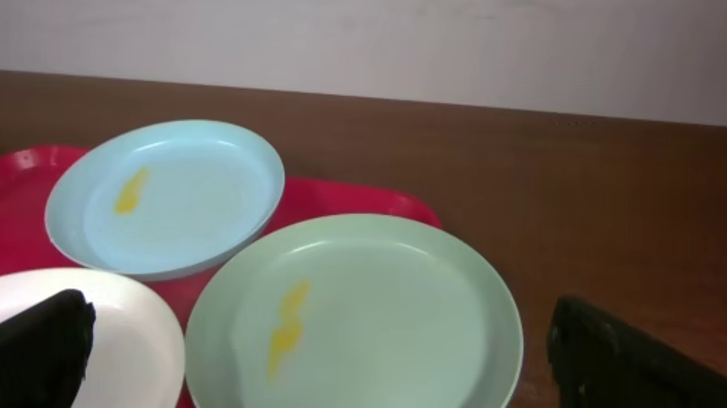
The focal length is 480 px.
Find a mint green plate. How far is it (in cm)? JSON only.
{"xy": [356, 314], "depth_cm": 29.8}
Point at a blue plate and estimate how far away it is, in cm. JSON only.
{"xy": [162, 202], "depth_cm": 40.1}
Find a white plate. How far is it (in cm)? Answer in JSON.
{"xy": [136, 358], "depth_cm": 27.4}
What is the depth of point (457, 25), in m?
0.57
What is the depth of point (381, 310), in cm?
30.0
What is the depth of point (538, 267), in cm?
35.5
